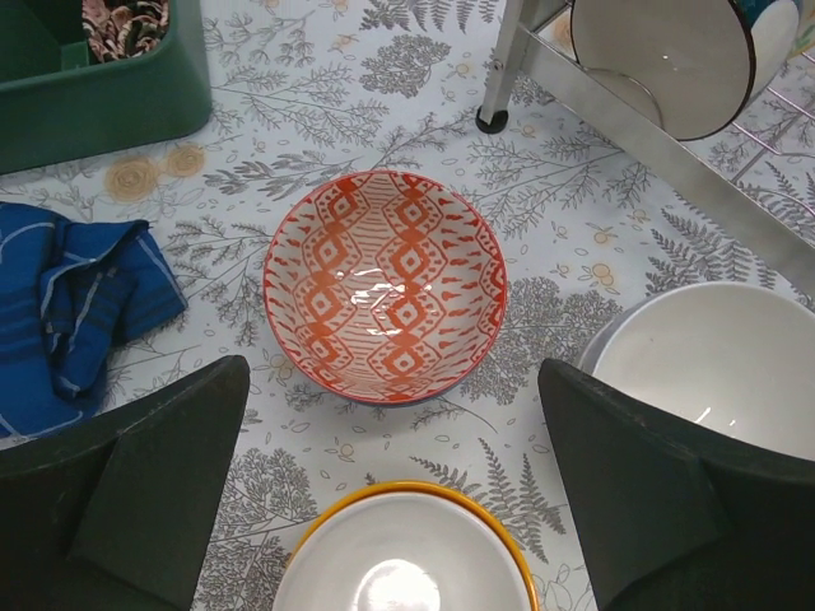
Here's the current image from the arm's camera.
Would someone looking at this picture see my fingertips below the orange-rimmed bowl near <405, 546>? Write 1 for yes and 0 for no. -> 0.
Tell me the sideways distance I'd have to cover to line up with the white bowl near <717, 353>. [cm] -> Roughly 16.9cm right.
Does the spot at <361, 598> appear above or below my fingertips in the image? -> The spot at <361, 598> appears below the fingertips in the image.
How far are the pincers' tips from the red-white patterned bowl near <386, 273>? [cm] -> 14.4cm, roughly.
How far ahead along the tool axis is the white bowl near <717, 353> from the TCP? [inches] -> 2.7in along the approach axis.
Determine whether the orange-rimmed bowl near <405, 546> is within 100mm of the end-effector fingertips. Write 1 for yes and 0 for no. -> 0
